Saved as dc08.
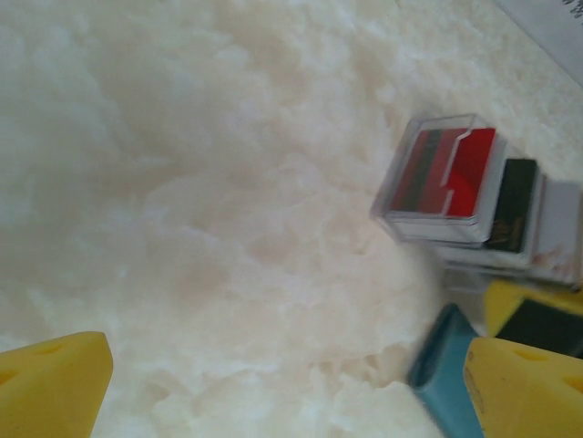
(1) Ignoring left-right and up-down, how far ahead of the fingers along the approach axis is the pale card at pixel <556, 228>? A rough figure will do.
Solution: 0.14 m
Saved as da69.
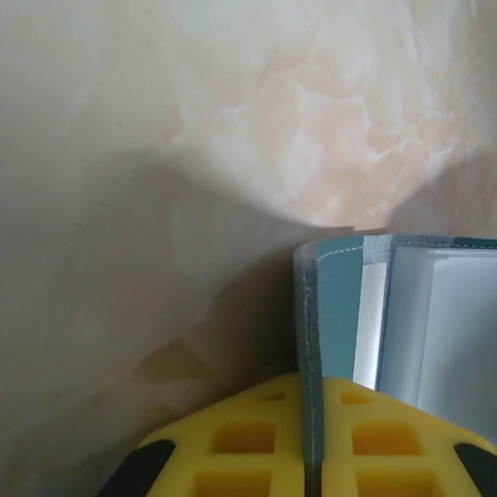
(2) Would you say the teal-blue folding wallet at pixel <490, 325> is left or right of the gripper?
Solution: right
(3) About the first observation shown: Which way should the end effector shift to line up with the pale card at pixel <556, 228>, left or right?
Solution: right
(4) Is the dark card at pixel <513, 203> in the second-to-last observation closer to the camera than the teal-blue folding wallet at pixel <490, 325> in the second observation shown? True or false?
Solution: false
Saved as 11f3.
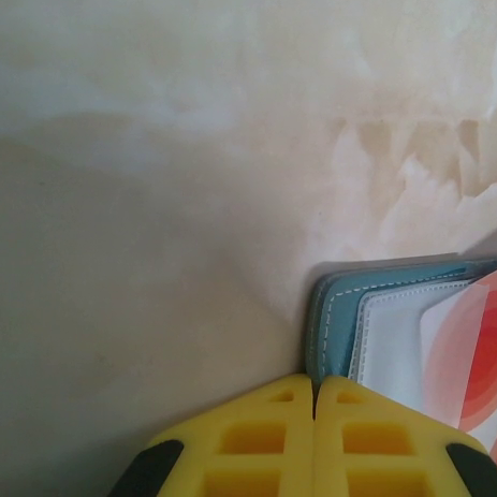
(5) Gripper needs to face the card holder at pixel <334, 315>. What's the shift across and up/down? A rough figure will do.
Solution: 0.00 m to the right and 0.02 m up
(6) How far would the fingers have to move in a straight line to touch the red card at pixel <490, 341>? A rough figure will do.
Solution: 0.06 m
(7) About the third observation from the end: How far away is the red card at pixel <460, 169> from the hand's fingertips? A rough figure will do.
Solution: 0.20 m
